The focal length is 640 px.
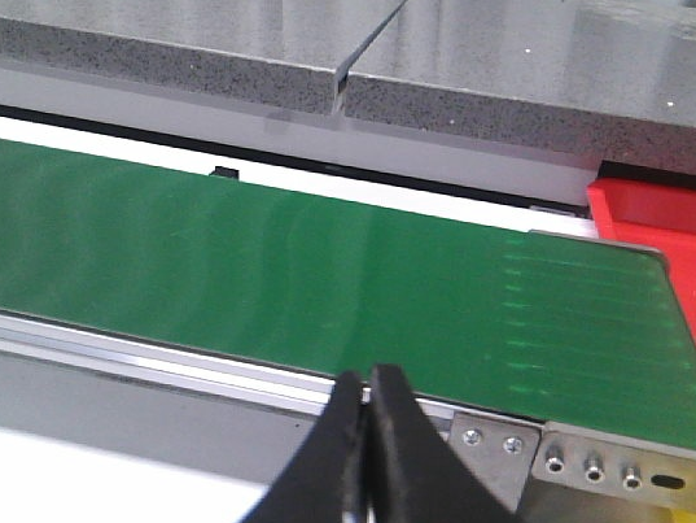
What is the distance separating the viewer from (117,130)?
0.595 m

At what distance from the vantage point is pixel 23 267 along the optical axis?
299 mm

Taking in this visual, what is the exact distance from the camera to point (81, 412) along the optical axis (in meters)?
0.294

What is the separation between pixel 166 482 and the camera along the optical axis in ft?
0.963

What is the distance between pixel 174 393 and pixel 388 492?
0.209 metres

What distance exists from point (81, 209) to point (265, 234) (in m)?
0.099

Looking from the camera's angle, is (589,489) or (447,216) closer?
(589,489)

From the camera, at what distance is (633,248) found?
14.21 inches

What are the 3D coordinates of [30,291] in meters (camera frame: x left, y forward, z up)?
(0.139, 0.285, -0.013)

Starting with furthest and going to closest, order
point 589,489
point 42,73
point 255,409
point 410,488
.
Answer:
point 42,73 > point 255,409 > point 589,489 > point 410,488

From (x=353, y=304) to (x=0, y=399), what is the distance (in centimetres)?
16.7

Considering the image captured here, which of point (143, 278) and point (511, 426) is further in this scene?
point (143, 278)

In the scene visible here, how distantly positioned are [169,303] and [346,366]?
0.283ft

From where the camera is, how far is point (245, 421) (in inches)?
10.83

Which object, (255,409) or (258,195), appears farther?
(258,195)

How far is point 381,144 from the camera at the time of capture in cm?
54.9

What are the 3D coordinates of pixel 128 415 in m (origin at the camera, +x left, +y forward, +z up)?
(0.097, 0.289, -0.068)

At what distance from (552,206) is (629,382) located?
305mm

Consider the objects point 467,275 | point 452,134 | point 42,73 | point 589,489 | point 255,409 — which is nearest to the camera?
point 589,489

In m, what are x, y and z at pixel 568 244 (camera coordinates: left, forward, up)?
(-0.124, 0.358, 0.010)

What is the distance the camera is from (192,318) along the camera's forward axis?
279 millimetres

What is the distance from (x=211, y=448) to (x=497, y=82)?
1.241 ft

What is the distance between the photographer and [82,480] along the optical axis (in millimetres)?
292
